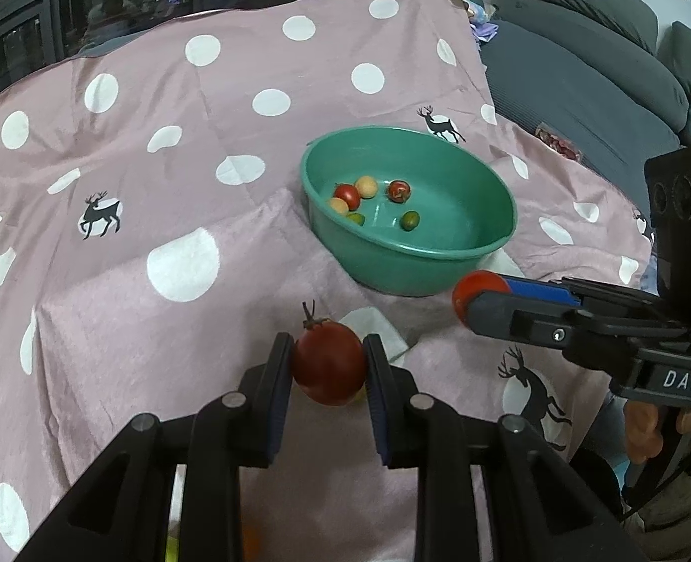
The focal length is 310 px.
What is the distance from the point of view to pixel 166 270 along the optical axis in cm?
23.2

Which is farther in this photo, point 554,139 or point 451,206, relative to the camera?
point 554,139

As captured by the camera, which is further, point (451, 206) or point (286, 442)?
point (451, 206)

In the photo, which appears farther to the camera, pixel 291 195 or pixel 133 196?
pixel 133 196

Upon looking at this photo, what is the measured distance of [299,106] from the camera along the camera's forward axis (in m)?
0.476

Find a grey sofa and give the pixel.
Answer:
(605,70)

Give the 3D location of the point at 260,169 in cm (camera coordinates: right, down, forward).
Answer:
(-11.0, -14.5, 36.8)

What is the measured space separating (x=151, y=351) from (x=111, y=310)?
55 mm

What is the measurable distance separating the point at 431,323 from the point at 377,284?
5.8cm

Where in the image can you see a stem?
(312, 321)

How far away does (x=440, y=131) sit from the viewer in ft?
1.730

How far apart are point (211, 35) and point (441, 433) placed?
64.7 cm

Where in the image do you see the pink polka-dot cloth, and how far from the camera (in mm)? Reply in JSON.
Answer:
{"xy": [156, 220], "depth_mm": 295}

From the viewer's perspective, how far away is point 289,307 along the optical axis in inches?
9.22

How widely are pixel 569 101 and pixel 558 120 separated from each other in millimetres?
80

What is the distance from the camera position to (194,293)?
240 millimetres

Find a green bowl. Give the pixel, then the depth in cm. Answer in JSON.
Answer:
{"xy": [475, 250], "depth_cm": 20.5}

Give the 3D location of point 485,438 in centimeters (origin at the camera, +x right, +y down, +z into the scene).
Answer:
(3.8, 4.2, 6.8)

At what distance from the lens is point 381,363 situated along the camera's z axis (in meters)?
0.100

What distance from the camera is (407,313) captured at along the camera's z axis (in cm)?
25.8

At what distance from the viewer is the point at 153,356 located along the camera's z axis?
203 mm
